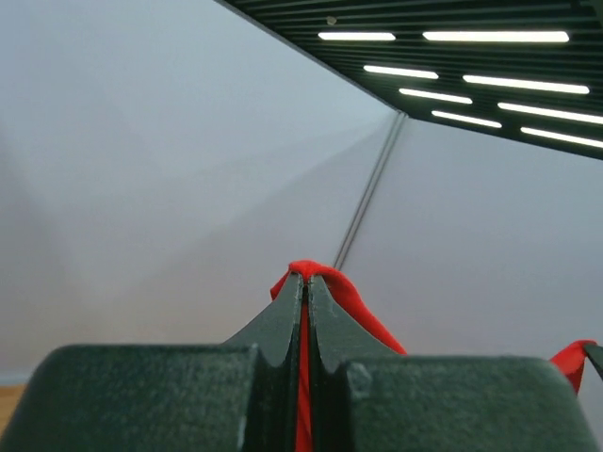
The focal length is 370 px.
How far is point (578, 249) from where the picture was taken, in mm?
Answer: The depth is 837 mm.
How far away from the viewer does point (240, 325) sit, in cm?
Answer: Close to 118.6 cm.
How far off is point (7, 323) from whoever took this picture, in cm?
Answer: It's roughly 78.0 cm from the lens.
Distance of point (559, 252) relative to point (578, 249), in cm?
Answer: Close to 3.8 cm.
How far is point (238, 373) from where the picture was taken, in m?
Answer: I'd say 0.032 m.
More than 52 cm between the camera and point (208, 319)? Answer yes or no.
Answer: Yes
